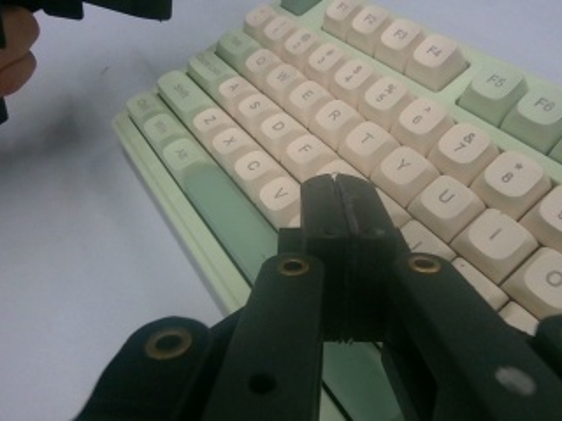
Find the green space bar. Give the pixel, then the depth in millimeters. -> (225, 206), 146 mm
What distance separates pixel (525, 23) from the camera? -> Depth: 196 mm.
